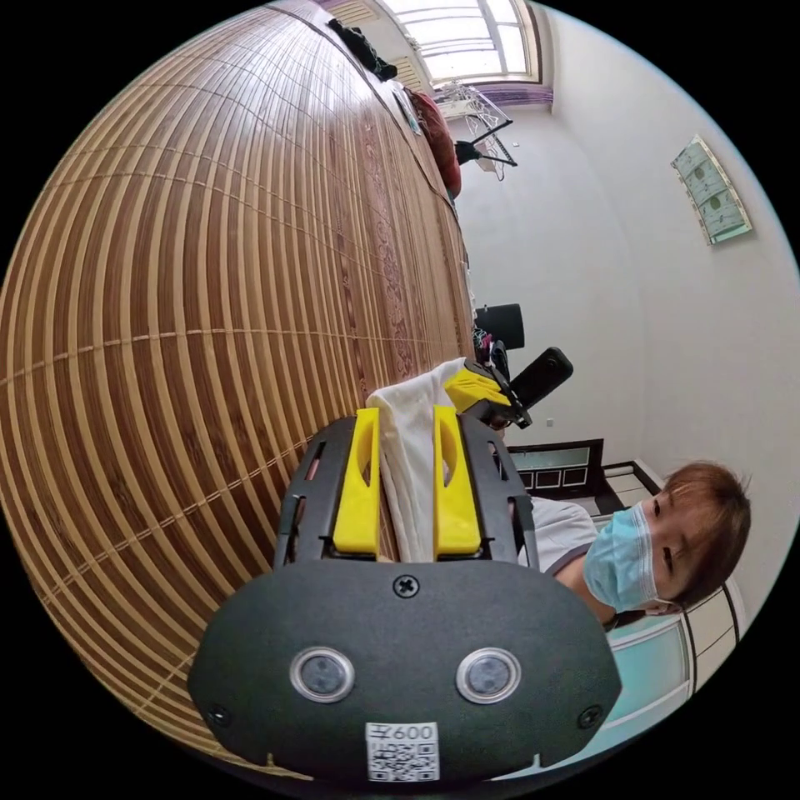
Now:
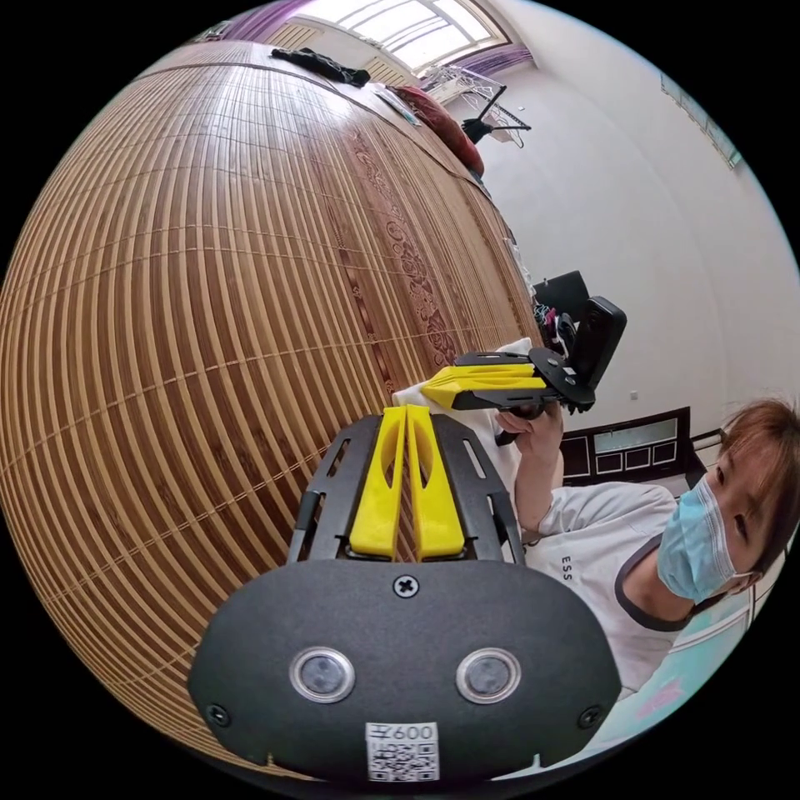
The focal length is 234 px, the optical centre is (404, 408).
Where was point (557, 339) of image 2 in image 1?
[489, 363]
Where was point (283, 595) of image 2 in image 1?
on the gripper
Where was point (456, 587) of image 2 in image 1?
on the gripper
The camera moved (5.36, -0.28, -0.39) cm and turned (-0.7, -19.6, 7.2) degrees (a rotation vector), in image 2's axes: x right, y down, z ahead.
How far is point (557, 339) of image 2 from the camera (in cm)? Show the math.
In image 1: (489, 363)
Lens distortion: too large to triangulate
Depth by eye ≈ 116.9 cm
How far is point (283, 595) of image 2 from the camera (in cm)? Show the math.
In image 1: it moves with the camera, so can't triangulate
Depth by eye ≈ 4.1 cm
